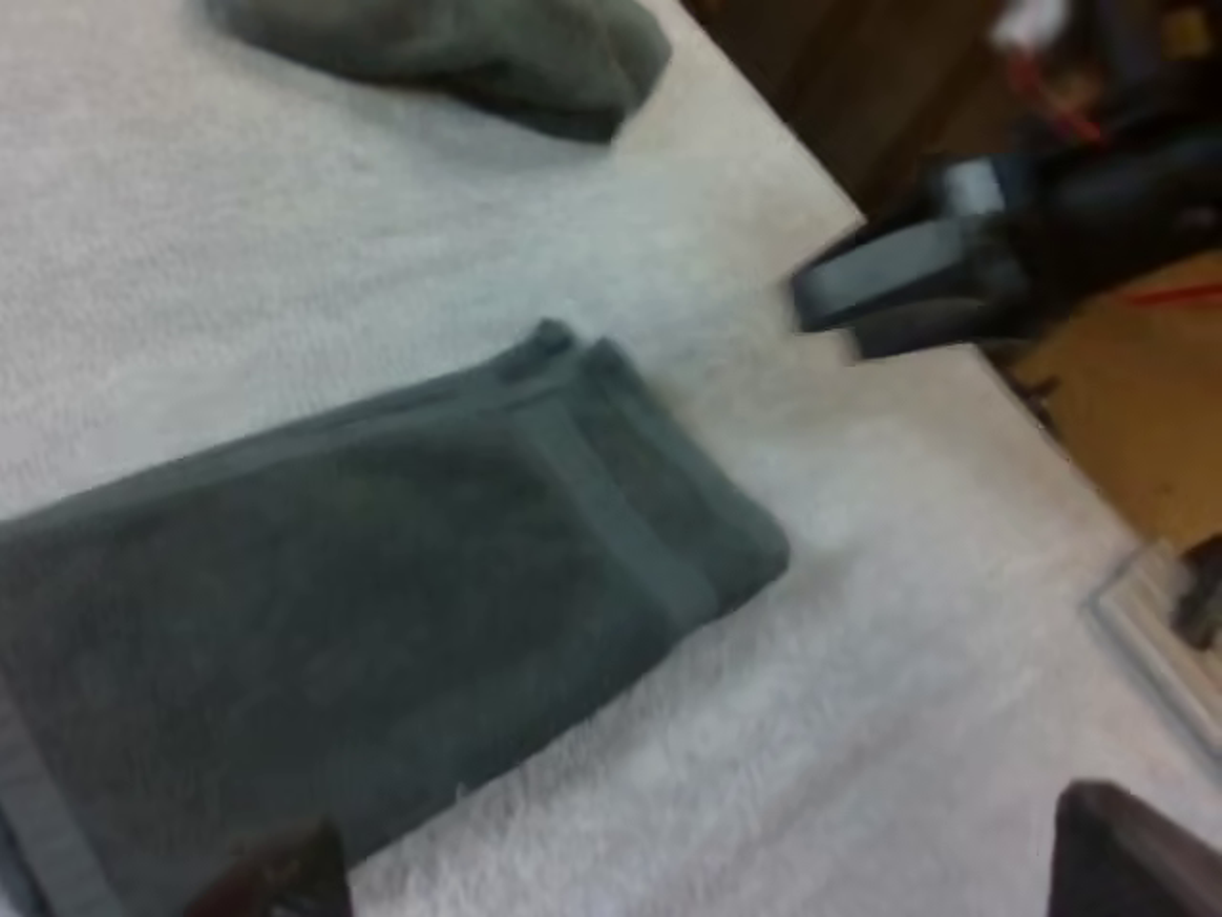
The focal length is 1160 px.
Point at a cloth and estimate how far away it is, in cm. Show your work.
Location: (337, 616)
Edge pixels: (300, 422), (442, 808)
Size in pixels = √((442 − 300)² + (808 − 422)²) = 411 px
Actual size ≈ 15.3 cm
Depth = focal length × actual size / size in pixels = 1160 × 15.3 / 411 = 43.2 cm
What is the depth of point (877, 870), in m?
0.477
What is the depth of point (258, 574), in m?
0.397
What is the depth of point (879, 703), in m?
0.518
